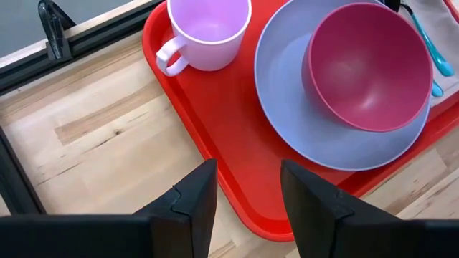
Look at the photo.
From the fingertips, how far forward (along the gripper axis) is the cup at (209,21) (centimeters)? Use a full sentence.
Measured along the approach axis, the fingertips are short of the cup at (209,21) by 24.6 centimeters.

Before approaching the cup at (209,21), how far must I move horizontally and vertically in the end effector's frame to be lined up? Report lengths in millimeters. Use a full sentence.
The sideways and vertical offset from the gripper's axis to the cup at (209,21) is 40 millimeters to the left and 87 millimeters up.

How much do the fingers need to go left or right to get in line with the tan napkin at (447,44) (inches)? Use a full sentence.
The sideways correction needed to align the end effector with the tan napkin at (447,44) is 12.9 inches to the right.

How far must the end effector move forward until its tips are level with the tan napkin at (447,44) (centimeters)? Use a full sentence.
In the gripper's forward direction, the gap from the tips to the tan napkin at (447,44) measures 29.0 centimeters.

